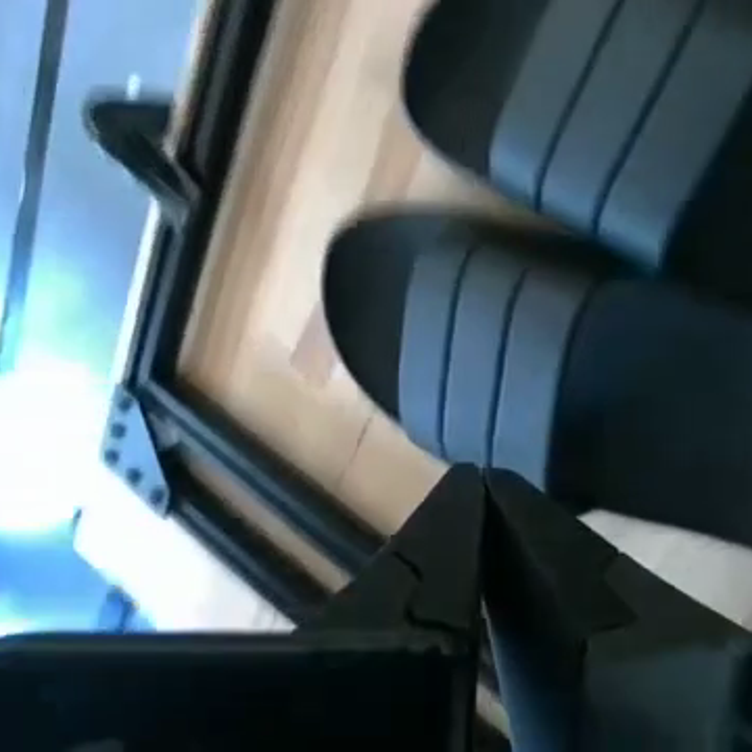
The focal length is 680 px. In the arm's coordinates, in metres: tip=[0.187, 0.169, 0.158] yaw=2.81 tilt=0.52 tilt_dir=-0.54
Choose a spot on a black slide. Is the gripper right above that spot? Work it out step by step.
Black slide: pixel (696, 418)
Where the gripper would land: (654, 357)
Offset right in the image ≈ 0.013 m
Offset up in the image ≈ -0.021 m
Image right, in the arm's axes = (cos(yaw), sin(yaw)) = (cos(2.81), sin(2.81)) = (-0.946, 0.326)
Image up, in the arm's axes = (-sin(yaw), cos(yaw)) = (-0.326, -0.946)
Move = offset right · image right + offset up · image up = 0.013 · (-0.946, 0.326) + (-0.021) · (-0.326, -0.946) = (-0.005, 0.024) m
Goal = tip + move = (0.187, 0.169) + (-0.005, 0.024) = (0.182, 0.193) m
Distance to move = √((-0.005)² + 0.024²) = 0.025 m
Lined up (within 0.02 m)? 0.025 ≥ 0.02, so no
